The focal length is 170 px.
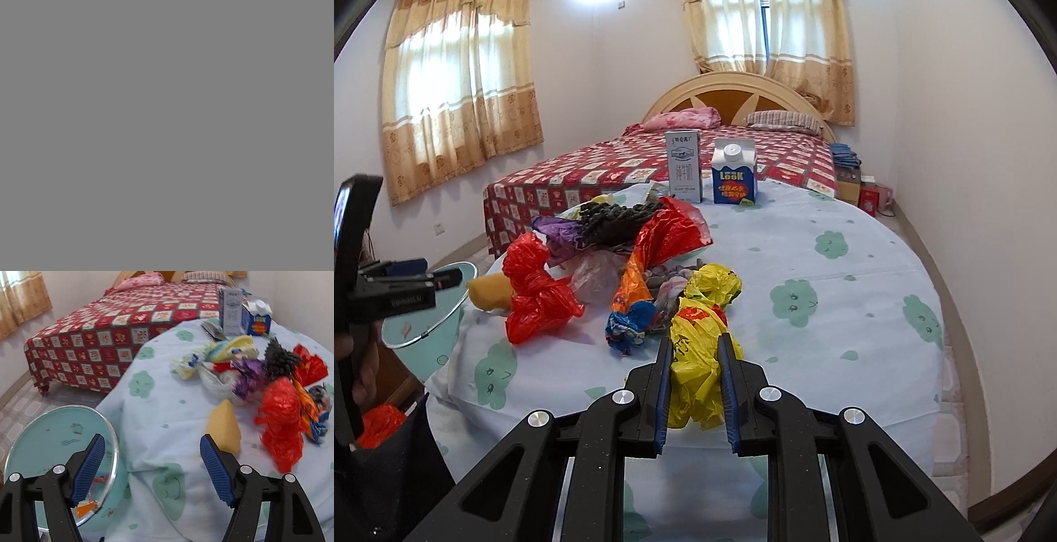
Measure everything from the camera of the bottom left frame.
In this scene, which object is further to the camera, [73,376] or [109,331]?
[73,376]

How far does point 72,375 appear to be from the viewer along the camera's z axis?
98.1 centimetres

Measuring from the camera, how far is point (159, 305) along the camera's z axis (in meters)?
0.679

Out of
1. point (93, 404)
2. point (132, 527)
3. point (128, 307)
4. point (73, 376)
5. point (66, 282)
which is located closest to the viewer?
point (132, 527)

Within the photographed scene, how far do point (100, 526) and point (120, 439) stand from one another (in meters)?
0.138

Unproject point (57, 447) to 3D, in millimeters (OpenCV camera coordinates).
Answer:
(-233, 95, 296)

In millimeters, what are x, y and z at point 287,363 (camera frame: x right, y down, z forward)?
(153, -50, 164)

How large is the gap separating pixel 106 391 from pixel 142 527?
945 millimetres

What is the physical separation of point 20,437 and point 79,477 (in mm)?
270

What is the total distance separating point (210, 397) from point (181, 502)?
15.1 centimetres

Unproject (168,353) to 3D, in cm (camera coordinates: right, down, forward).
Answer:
(0.5, -10.8, 33.0)

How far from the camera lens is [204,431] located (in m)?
0.194

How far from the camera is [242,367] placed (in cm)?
18.4

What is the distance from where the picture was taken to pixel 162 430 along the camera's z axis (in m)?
0.195

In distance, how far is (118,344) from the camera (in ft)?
2.371

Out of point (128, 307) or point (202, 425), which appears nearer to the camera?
point (202, 425)

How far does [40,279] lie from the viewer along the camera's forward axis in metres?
1.217

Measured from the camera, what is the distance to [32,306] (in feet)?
4.301

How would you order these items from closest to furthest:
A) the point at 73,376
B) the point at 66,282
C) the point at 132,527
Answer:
1. the point at 132,527
2. the point at 73,376
3. the point at 66,282

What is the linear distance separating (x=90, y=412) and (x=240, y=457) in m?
0.231

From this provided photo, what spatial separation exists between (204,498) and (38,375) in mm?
1473

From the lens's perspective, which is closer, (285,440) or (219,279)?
(285,440)

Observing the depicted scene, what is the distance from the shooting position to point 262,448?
0.169m
